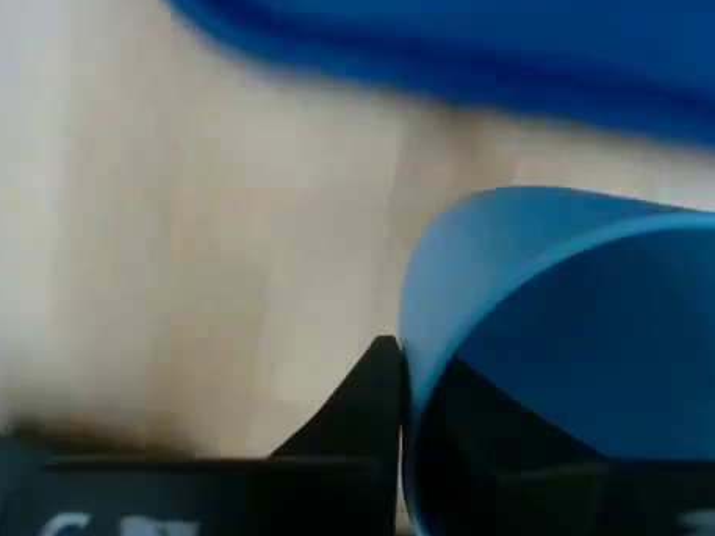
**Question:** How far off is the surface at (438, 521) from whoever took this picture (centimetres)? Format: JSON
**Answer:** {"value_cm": 7.5}

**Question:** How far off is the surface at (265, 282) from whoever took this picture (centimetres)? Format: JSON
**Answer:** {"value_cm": 22.1}

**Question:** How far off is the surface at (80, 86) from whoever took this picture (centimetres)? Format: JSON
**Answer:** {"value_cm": 20.3}

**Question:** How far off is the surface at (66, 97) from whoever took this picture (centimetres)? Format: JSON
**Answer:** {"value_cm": 20.4}

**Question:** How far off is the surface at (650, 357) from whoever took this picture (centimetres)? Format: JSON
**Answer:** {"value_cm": 13.2}

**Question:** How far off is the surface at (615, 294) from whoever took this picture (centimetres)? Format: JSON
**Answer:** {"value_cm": 13.8}

